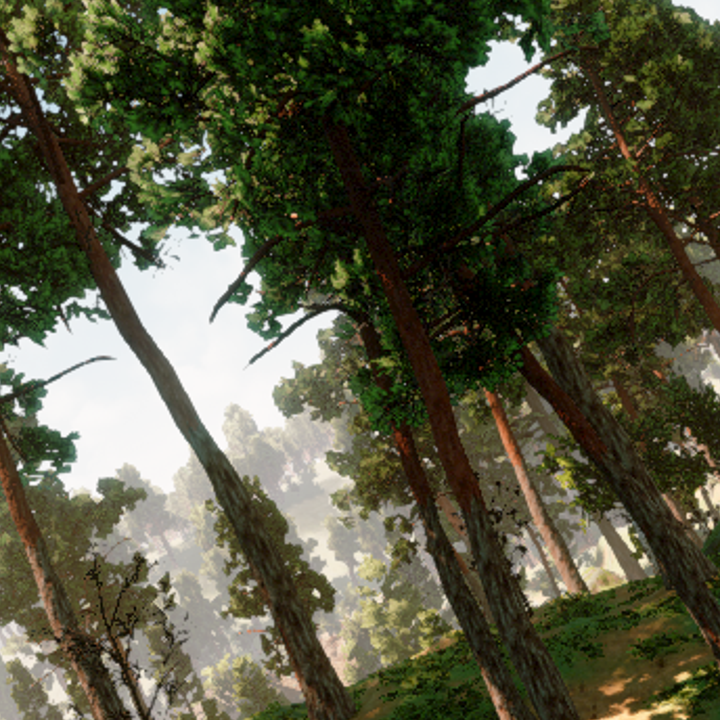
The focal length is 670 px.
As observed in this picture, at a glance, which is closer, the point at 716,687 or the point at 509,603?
the point at 509,603

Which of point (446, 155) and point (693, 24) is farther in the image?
point (693, 24)

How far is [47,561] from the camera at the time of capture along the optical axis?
21129 mm

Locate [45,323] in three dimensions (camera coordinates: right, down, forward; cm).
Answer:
(-928, -96, 1999)

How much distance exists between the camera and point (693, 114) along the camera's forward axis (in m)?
37.1

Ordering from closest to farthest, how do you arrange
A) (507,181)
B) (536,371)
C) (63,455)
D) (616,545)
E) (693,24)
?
1. (536,371)
2. (507,181)
3. (63,455)
4. (693,24)
5. (616,545)

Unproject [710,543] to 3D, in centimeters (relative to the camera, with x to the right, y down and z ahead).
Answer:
(1405, 744, 2612)

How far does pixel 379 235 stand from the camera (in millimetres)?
11884

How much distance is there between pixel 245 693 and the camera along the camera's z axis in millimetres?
62247

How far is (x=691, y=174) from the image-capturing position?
39.9m

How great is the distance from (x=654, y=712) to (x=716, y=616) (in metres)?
2.80

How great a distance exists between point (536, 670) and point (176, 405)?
48.2 ft

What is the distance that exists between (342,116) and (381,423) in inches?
221

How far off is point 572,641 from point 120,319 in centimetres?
1762

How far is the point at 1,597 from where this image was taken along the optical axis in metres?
51.5

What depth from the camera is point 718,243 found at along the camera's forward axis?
1486 inches

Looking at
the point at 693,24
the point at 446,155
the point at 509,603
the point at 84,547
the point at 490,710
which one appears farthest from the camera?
the point at 84,547

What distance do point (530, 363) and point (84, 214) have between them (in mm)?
16694

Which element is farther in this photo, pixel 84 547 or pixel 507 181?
pixel 84 547

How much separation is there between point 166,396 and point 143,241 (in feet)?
37.6

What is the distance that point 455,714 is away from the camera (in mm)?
17584

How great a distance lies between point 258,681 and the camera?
61730 millimetres

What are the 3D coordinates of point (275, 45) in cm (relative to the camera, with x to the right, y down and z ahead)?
(-117, -425, 976)
